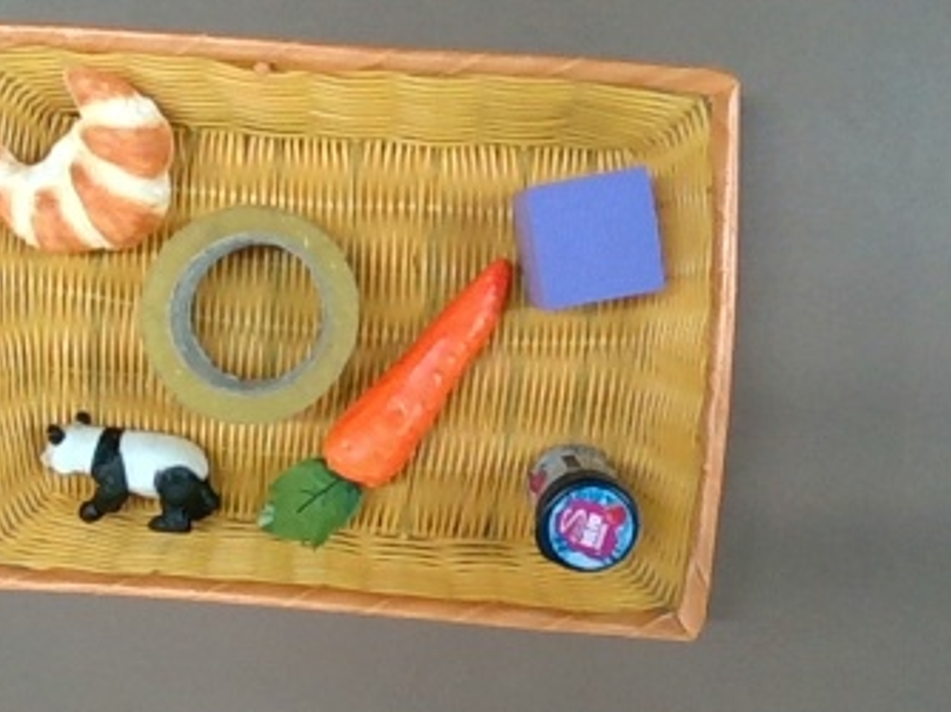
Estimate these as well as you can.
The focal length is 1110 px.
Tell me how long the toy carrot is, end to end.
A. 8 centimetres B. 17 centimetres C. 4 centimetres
B. 17 centimetres
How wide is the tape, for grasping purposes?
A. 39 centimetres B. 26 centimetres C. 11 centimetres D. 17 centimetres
C. 11 centimetres
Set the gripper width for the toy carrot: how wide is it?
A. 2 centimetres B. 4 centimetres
B. 4 centimetres
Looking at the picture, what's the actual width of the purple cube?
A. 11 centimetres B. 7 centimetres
B. 7 centimetres
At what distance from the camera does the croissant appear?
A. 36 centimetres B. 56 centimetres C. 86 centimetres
B. 56 centimetres
